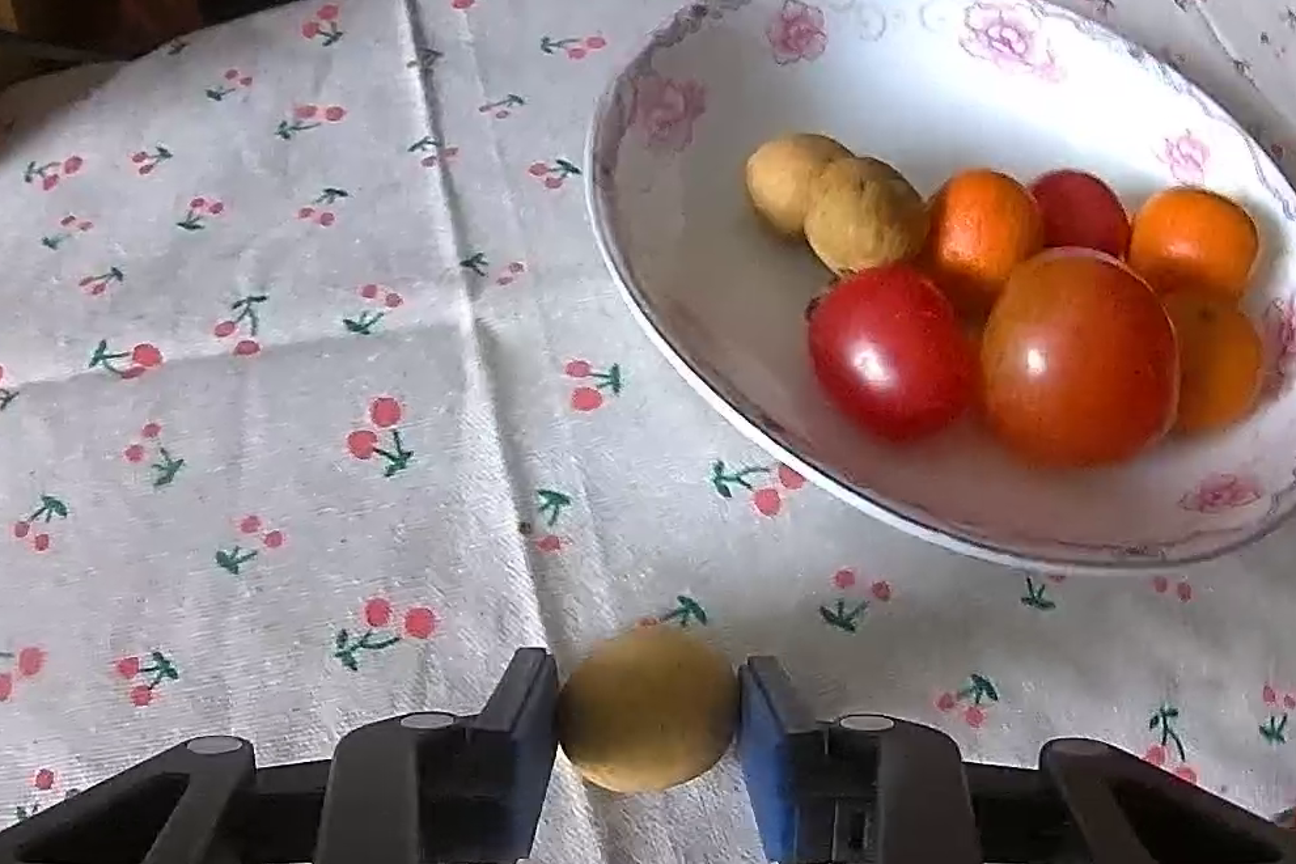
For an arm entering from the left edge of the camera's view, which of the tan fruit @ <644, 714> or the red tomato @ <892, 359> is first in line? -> the tan fruit
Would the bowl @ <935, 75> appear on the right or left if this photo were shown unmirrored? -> right
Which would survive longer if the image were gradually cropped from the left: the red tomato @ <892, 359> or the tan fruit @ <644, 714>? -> the red tomato
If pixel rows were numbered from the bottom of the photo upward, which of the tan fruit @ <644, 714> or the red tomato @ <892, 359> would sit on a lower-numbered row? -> the tan fruit
